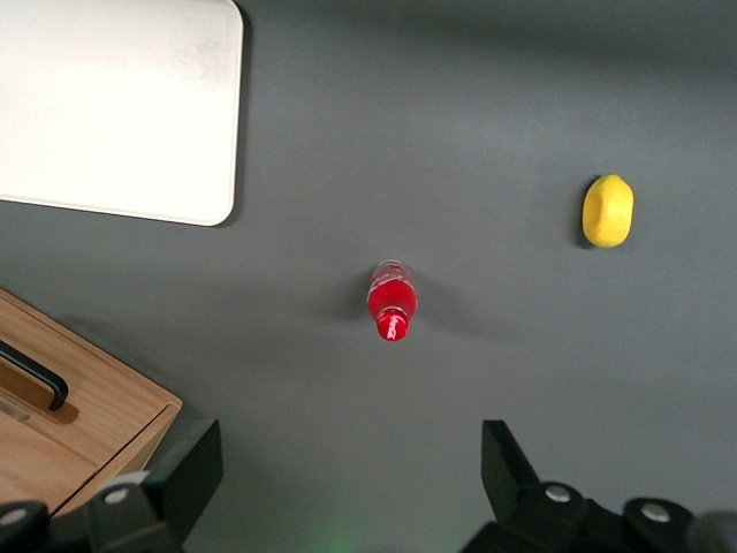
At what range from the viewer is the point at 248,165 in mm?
556

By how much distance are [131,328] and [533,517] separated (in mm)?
638

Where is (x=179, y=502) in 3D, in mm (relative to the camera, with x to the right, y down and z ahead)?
(-51, 59, 114)

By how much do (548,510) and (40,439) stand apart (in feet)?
1.753

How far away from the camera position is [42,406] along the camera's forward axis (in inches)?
18.94

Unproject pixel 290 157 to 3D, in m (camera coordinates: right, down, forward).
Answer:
(-0.103, -0.149, 0.552)

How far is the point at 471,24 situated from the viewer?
0.513 metres

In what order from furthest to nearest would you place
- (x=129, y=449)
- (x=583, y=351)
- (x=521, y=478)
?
(x=583, y=351), (x=129, y=449), (x=521, y=478)

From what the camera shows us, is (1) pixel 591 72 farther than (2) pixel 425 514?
No

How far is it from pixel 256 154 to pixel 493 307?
1.185ft

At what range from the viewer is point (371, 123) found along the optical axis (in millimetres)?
540

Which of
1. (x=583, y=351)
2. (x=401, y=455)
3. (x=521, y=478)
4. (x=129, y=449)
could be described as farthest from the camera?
(x=401, y=455)

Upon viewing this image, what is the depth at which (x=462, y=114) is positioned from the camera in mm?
534

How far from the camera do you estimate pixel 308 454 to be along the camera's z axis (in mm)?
642

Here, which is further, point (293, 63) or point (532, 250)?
point (532, 250)

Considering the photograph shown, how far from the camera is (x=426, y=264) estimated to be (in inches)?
22.65

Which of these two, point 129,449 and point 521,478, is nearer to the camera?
point 521,478

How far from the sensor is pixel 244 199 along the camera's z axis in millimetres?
565

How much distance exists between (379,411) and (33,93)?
60.4 centimetres

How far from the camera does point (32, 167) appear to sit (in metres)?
0.565

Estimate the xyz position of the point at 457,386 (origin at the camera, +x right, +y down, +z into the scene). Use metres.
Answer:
(0.115, 0.151, 0.611)

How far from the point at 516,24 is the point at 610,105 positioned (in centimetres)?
14.8

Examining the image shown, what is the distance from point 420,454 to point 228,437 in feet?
0.916
